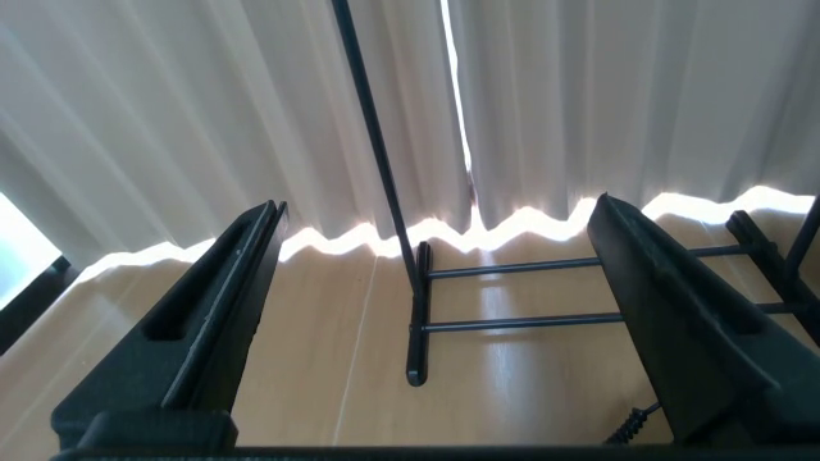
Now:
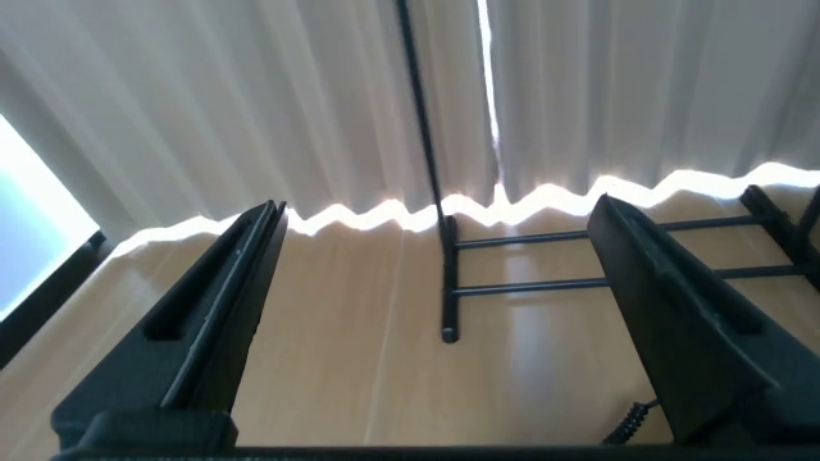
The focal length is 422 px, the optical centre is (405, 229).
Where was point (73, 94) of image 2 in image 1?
[24, 117]
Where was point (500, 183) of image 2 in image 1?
[476, 206]
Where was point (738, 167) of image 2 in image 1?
[725, 190]
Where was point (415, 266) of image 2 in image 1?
[386, 298]
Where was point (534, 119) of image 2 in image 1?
[509, 142]
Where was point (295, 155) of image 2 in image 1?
[261, 179]
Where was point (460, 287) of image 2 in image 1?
[430, 323]
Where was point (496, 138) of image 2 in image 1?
[468, 158]
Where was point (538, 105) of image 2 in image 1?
[513, 127]
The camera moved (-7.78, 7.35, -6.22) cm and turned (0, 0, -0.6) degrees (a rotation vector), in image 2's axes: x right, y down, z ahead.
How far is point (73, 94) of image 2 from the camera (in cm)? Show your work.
In image 1: (24, 117)
Lens distortion: small
With the camera's turn undone = (24, 117) rotated by (0, 0, 0.6) degrees = (25, 113)
Parallax in x = 25 - 73 = -48 px
Pixels from centre = 25 - 405 = -380 px
Depth = (focal length * move right - pixels from centre * move ahead) / parallax = (422 * (-7.78) - (-380) * (-6.22)) / (-48) = (-3283.16 - 2363.6) / (-48) = -5646.76 / (-48) = 117.6 cm
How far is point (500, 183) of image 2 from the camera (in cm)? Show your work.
In image 1: (476, 206)
Lens distortion: small
With the camera's turn undone = (476, 206) rotated by (0, 0, 0.6) degrees = (476, 207)
Parallax in x = 476 - 500 = -24 px
Pixels from centre = 476 - 405 = 71 px
Depth = (focal length * move right - pixels from centre * move ahead) / parallax = (422 * (-7.78) - 71 * (-6.22)) / (-24) = (-3283.16 - (-441.62)) / (-24) = -2841.54 / (-24) = 118.4 cm
